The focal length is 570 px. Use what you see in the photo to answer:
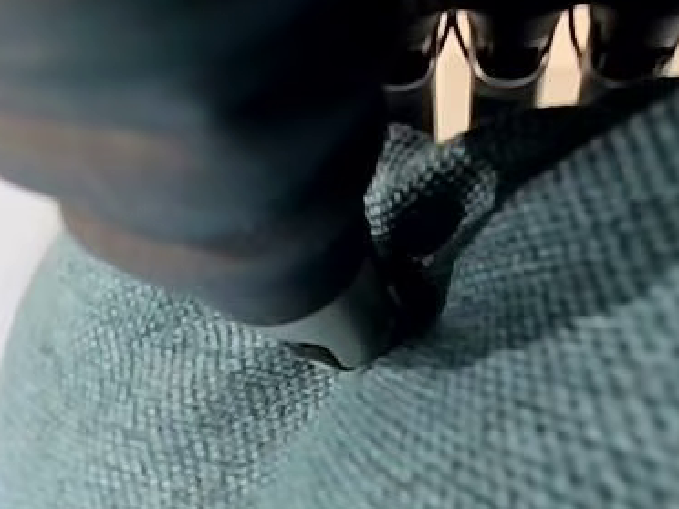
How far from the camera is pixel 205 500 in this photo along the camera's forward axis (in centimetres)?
11.0

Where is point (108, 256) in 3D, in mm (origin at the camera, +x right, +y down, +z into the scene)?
(-26, 0, 68)

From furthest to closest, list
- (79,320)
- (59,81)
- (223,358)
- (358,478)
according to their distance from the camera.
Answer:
(79,320), (223,358), (358,478), (59,81)

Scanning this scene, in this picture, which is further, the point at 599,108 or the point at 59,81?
the point at 599,108

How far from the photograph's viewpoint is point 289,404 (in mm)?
106

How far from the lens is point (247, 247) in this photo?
0.065 metres

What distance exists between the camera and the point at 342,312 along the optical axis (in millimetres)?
86

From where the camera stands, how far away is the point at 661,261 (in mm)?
58

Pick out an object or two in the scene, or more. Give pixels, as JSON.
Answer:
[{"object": "cushion", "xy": [590, 453]}]

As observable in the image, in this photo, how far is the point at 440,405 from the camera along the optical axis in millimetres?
75

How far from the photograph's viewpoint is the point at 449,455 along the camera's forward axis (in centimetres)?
6.9

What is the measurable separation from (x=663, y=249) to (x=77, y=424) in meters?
0.123

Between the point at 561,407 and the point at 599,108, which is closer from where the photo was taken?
the point at 561,407

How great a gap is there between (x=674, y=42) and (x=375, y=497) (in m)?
0.102

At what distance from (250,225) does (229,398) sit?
0.059m

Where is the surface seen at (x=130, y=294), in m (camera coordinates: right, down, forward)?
(-0.045, 0.009, 0.129)

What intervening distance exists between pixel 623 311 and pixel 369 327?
42mm

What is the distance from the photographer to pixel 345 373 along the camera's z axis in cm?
9.9
